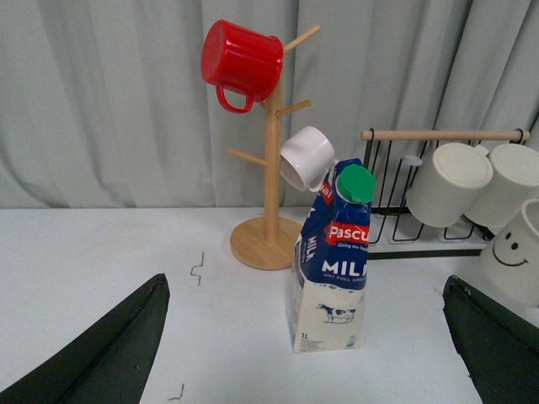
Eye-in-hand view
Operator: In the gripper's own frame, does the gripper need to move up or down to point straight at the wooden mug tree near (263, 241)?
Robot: down
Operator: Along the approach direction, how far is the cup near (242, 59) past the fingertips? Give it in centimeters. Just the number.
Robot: 29.3
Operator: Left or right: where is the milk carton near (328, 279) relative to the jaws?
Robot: right
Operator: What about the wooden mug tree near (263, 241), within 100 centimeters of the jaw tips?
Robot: Yes.
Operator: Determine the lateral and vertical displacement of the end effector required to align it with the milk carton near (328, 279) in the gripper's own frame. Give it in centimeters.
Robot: right: 4.4, down: 13.5
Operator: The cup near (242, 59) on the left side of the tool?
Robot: Yes.
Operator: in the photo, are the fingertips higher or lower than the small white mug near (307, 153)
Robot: Lower.
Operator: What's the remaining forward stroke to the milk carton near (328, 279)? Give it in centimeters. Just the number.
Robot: 14.8
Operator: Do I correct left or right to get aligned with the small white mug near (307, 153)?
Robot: right
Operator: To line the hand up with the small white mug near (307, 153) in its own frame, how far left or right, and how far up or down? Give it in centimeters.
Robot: right: 4.4, down: 9.6
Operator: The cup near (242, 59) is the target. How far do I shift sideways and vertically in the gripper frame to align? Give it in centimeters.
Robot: left: 3.6, up: 2.9
